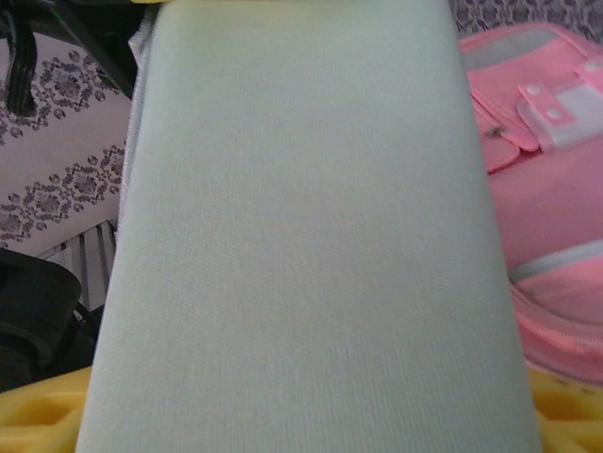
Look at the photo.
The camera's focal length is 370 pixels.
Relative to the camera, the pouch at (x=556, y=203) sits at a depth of 10.5 in.
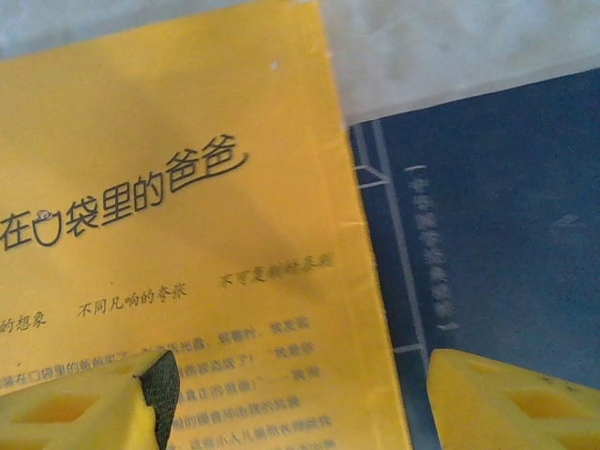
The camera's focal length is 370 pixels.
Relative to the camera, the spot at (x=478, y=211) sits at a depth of 4.2 in.
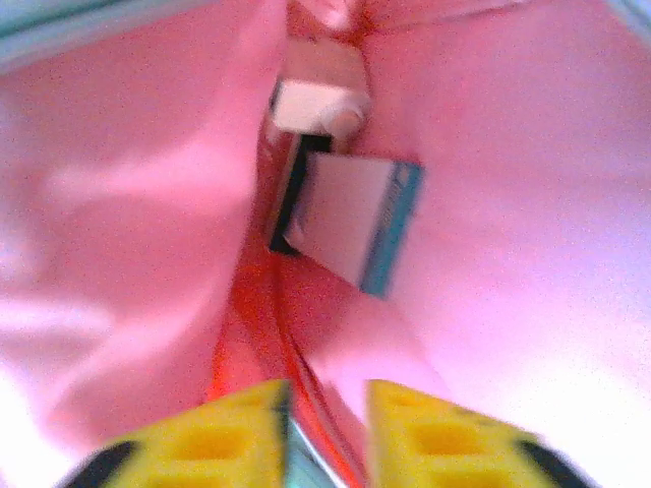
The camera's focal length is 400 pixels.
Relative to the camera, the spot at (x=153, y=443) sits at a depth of 2.5 in.
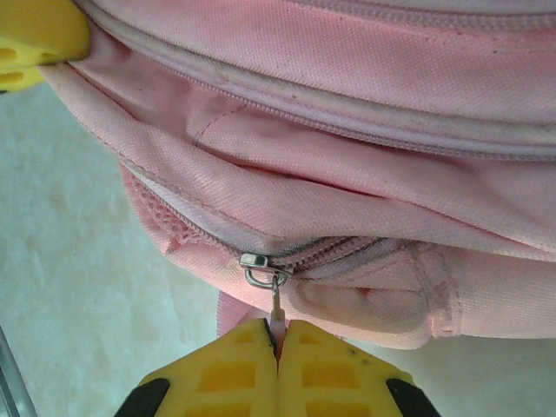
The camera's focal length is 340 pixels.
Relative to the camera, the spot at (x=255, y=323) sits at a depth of 3.5 in.
